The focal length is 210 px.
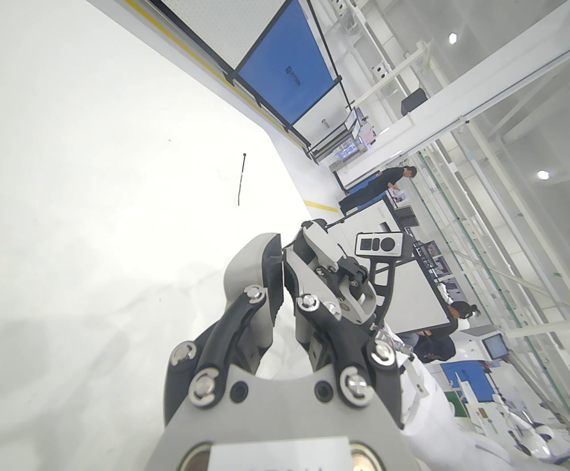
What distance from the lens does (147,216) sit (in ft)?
0.711

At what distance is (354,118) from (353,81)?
126.8 centimetres

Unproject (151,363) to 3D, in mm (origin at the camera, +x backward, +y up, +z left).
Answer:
(-164, -95, 107)

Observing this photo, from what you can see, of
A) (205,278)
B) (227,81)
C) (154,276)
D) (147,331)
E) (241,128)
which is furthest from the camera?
(227,81)

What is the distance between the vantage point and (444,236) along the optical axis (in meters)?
4.126

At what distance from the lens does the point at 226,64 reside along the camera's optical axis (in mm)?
1834

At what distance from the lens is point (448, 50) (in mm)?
3036

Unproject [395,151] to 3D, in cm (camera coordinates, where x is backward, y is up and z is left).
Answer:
(-319.4, 153.4, -183.3)

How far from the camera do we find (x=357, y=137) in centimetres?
363.8

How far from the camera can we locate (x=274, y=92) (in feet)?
7.691

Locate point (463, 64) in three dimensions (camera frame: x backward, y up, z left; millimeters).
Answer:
(-2943, 2830, -2829)

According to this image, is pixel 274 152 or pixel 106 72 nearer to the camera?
pixel 106 72

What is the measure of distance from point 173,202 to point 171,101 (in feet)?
0.672

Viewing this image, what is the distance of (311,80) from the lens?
2400 millimetres

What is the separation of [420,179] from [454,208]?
0.890 metres

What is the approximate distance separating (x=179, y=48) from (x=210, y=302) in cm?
200.3

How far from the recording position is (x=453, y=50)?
2.957 m

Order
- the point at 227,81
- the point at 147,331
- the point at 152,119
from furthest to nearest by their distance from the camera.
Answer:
the point at 227,81 > the point at 152,119 > the point at 147,331

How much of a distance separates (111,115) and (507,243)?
5.520 meters

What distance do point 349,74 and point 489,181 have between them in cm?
321.9

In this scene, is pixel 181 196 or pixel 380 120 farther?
pixel 380 120

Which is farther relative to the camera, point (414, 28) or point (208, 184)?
point (414, 28)

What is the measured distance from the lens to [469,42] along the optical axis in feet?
8.750
